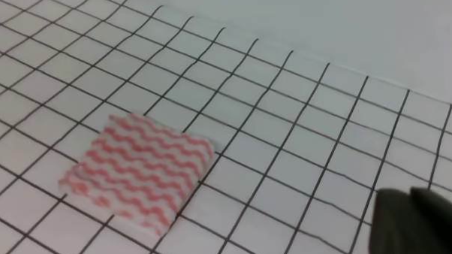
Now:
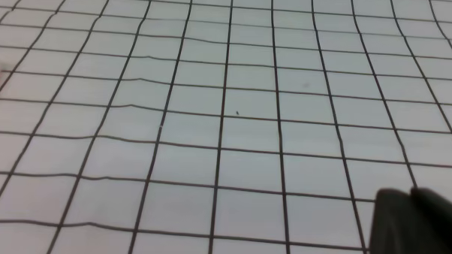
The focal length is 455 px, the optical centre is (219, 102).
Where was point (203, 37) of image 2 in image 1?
[406, 162]
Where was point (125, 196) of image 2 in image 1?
out of view
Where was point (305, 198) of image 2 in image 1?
out of view
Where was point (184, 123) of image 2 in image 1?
out of view
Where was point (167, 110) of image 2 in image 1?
[352, 253]
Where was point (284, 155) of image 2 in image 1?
out of view
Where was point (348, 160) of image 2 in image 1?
out of view
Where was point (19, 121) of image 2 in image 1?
[218, 218]
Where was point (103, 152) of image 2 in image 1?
out of view
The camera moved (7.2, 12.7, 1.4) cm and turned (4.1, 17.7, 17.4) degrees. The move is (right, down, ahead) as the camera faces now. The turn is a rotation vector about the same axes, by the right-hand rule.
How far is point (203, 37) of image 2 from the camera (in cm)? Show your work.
Same point in image 1: (406, 162)
Lens distortion: small
With the camera's turn undone = (406, 162) rotated by (-4.1, -17.7, -17.4) degrees = (272, 155)
Parallax in y = 155 − 37 = 118 px
Pixels from centre = 155 − 102 = 53 px
Depth = (focal length × move down − pixels from centre × move ahead) / parallax = (455 × 12.7 − 53 × 1.4) / 118 = (5778.5 − 74.2) / 118 = 5704.3 / 118 = 48.3 cm
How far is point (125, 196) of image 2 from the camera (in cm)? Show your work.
Same point in image 1: out of view, so can't triangulate
Estimated depth ≈ 31.2 cm
